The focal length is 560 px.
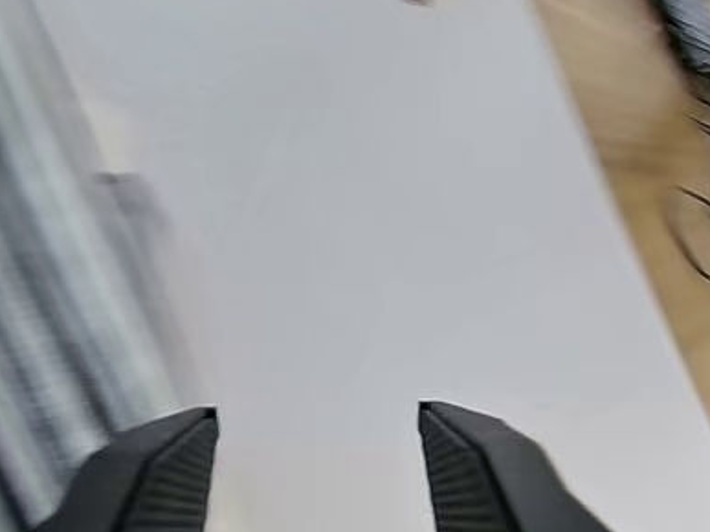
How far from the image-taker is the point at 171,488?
0.07m

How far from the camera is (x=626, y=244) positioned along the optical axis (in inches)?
13.82

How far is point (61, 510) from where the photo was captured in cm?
6.4

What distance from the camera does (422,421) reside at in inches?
4.06

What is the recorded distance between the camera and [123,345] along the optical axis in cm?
12.3

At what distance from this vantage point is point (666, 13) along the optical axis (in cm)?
59.8
